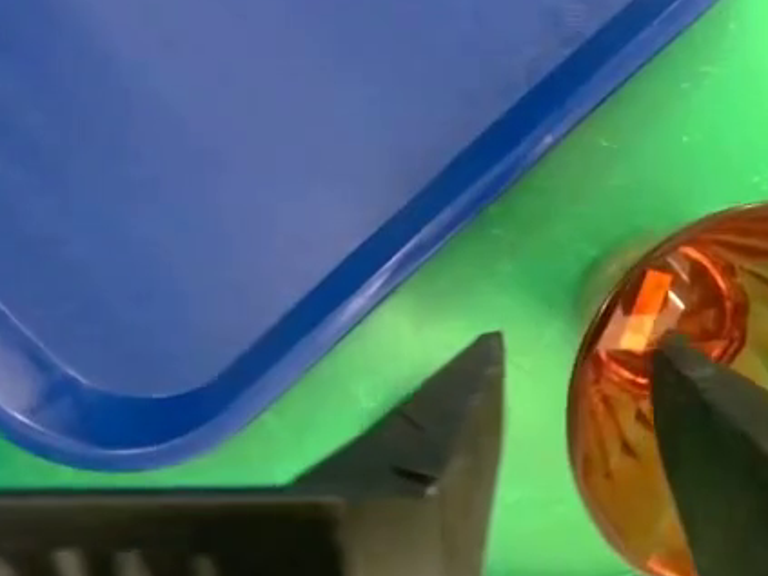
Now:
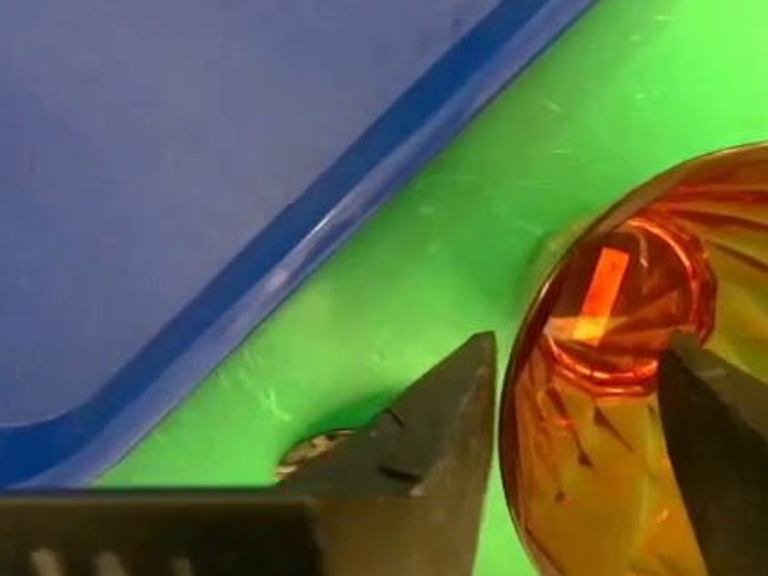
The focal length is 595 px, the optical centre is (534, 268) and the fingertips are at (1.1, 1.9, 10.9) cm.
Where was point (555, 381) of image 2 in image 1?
[602, 383]
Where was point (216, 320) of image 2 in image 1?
[319, 322]
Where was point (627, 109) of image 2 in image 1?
[674, 149]
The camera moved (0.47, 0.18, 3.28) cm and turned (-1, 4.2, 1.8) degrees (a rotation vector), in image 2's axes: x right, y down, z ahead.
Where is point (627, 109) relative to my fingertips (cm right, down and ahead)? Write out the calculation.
Same point in image 1: (674, 149)
Lens distortion: small
Without the rotation = (674, 149) rotated by (1, -4.2, -1.8) degrees = (625, 136)
Disparity in y = 136 − 109 = 27 px
Pixels from centre = 136 − 268 = -132 px
Depth = (focal length × move down − pixels from centre × move ahead) / disparity = (595 × 0.18 − (-132) × 3.28) / 27 = (107.1 − (-432.96)) / 27 = 540.06 / 27 = 20.0 cm
Right of the camera = (x − centre x) × depth / focal length = (627 − 534) × 20.0 / 595 = 3.1 cm
Down from the camera = (y − centre y) × depth / focal length = (109 − 268) × 20.0 / 595 = -5.3 cm
From the fingertips = (right, down, depth) − fingertips = (3.1, -5.3, 20.0) − (1.1, 1.9, 10.9) = (2.0, -7.2, 9.1) cm
If I closed now, would that point be between the fingertips? no
